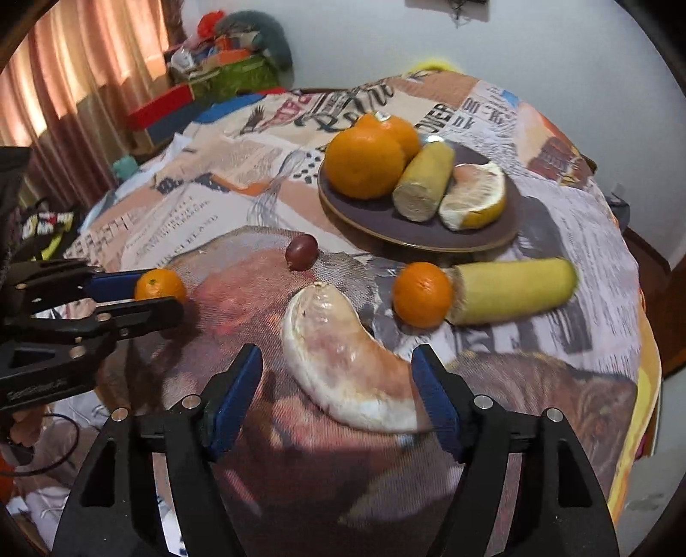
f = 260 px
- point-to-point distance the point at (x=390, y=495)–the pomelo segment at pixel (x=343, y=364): 0.07 metres
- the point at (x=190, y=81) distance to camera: 1.06 metres
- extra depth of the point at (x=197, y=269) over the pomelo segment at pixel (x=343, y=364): 0.06 metres
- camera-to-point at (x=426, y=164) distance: 0.19 metres
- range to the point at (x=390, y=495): 0.09 metres
